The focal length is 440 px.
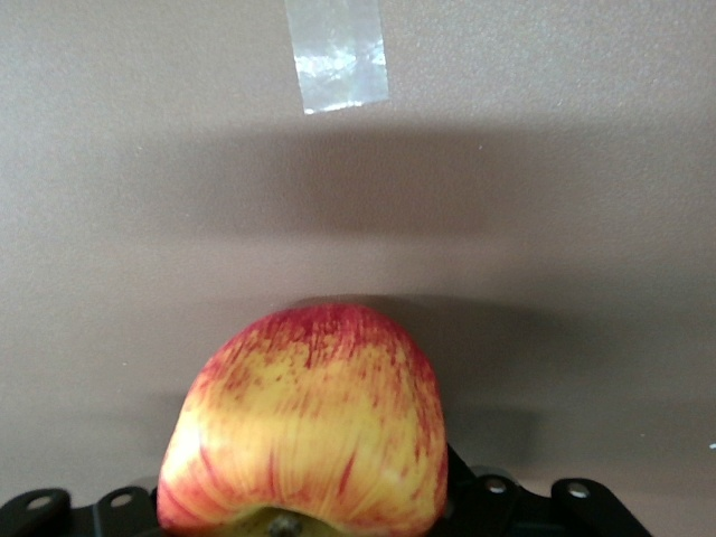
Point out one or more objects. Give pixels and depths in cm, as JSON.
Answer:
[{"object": "apple", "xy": [303, 425], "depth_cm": 8.4}]

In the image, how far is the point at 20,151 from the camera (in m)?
0.132

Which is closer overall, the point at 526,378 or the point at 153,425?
the point at 526,378

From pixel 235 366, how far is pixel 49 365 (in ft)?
0.345

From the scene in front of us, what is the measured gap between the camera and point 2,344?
0.157m

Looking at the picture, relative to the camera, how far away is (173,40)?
115 mm

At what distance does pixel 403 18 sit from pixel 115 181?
95mm

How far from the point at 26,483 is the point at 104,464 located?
0.041 m

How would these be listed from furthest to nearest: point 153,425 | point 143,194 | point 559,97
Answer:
point 153,425 > point 143,194 > point 559,97

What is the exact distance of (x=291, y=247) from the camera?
130 millimetres

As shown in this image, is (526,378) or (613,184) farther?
(526,378)

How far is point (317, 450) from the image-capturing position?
8.2cm

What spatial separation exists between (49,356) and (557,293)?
17.5 centimetres

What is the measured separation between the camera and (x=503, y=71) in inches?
4.24

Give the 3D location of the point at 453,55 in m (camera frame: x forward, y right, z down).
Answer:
(0.108, 0.023, -0.055)

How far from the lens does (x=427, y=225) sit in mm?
123

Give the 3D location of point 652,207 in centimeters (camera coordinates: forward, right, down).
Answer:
(11.3, 7.7, -1.7)

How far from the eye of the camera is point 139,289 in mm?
142
